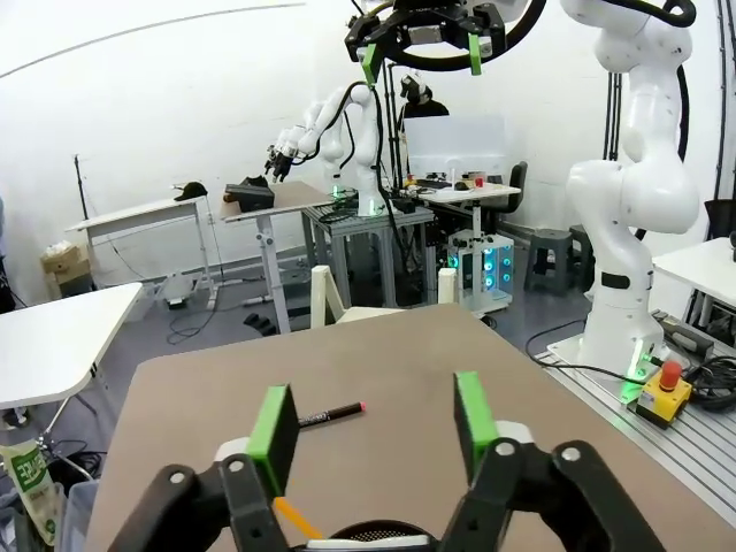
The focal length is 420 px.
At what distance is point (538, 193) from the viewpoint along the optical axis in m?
3.720

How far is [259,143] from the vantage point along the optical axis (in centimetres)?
383.1

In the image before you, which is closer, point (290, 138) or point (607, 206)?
point (607, 206)

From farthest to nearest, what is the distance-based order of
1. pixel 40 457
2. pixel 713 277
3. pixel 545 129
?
pixel 545 129, pixel 40 457, pixel 713 277

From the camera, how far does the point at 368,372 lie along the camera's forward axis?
1.950 ft

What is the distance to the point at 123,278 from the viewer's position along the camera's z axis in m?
3.595

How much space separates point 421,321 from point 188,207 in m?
3.164

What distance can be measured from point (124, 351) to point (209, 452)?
2.838m

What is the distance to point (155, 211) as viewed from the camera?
10.112 ft

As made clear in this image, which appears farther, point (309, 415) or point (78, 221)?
point (78, 221)

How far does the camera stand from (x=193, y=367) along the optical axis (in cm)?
63.3

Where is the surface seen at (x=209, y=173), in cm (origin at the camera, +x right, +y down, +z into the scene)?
(-156.5, -109.3, 375.0)

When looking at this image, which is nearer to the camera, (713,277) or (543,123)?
(713,277)

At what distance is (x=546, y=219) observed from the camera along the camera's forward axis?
3695 millimetres

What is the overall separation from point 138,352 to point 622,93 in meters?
4.068

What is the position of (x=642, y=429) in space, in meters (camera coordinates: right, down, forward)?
(0.455, 0.241, 0.567)

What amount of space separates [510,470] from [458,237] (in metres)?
2.853

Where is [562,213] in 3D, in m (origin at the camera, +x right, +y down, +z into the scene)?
(1.738, -0.655, 3.471)

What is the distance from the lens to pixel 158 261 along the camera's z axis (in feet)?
12.080

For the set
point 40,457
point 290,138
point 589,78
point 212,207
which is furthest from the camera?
point 212,207

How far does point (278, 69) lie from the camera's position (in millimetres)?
3663

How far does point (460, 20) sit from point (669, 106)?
53.6 cm

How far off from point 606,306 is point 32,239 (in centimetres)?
470.1
